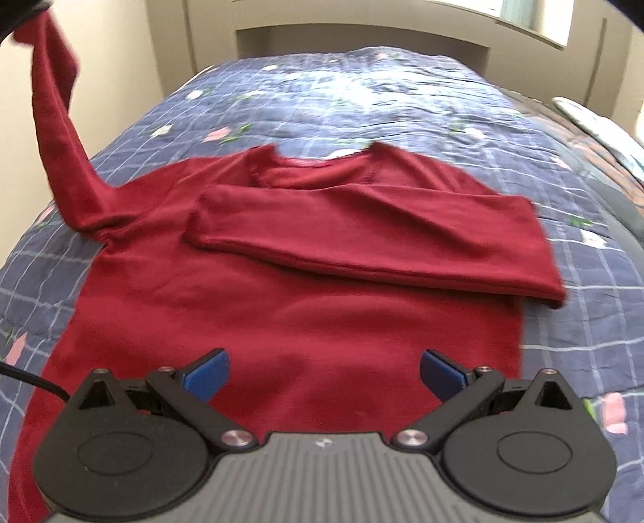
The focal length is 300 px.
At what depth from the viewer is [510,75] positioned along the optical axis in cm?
111.0

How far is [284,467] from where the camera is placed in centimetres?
4.9

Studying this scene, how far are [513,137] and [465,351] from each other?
0.48 m

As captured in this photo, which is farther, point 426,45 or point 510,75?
point 426,45

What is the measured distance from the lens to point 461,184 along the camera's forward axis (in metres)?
0.31

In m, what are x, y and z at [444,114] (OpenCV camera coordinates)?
(0.225, -0.315, 0.470)

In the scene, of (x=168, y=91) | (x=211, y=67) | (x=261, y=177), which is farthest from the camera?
(x=168, y=91)

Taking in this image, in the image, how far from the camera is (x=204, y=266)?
247 millimetres

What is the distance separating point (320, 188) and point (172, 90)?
182.3 centimetres

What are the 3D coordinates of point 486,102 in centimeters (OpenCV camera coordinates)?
(38.4, -42.6, 54.5)

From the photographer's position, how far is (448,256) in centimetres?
22.9

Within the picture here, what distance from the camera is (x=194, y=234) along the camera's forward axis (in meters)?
0.26

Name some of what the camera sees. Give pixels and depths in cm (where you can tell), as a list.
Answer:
- black cable [28,380]
- blue quilted bed [362,89]: 58.9 cm
- pale folded cloth [595,124]
- headboard ledge [362,36]: 133.6 cm
- wall [116,60]
- dark red long-sleeved sweater [281,306]: 22.2 cm

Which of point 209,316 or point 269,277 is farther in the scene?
point 269,277

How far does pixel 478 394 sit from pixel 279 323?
0.16m

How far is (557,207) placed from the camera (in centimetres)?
30.8

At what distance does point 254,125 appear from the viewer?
44.9 cm

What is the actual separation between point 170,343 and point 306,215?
0.17 meters
